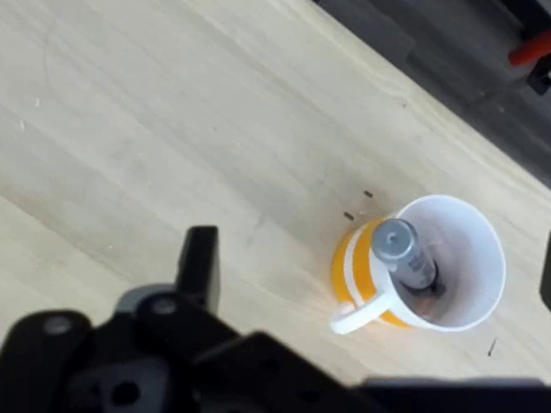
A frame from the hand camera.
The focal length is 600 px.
Is pixel 439,204 at a shallower depth than pixel 548,42?
=> Yes.
From where this photo was taken, how far away is the marker seen at 403,253?
=> 12.4 inches.
what depth is pixel 58,180 at
=> 13.7 inches.
From where this photo was taken, how far away is pixel 480,178?
=> 17.2 inches.
Roughly how far is pixel 161,63 from the marker seen at 403,253 in the actual scene?
=> 7.6 inches.
From where this photo was taken, how far away is pixel 339,103?
=> 16.4 inches.
How far into the scene is pixel 525,270, counting from the camera?
=> 17.1 inches.
So how far away from us is pixel 161,63 in this picture?
=> 15.1 inches.
